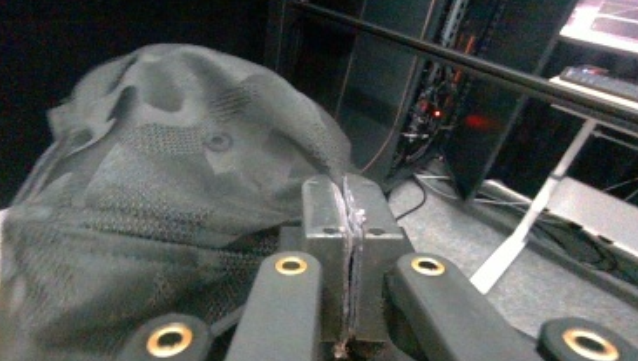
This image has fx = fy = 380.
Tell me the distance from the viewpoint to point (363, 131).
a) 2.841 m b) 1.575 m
b
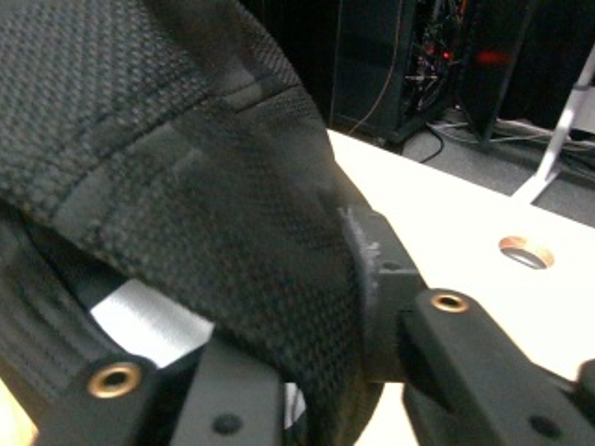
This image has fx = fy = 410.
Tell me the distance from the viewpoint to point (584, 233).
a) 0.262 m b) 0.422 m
b
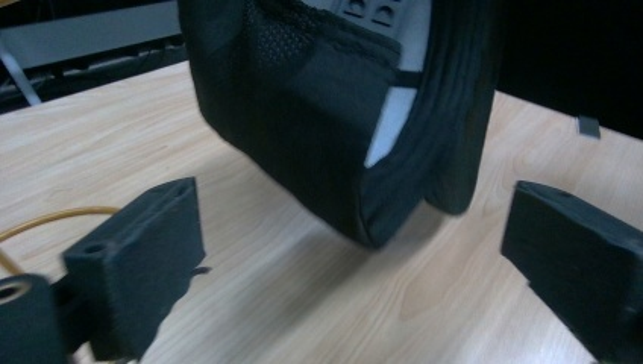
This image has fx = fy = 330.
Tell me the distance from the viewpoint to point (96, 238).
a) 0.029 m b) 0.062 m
b
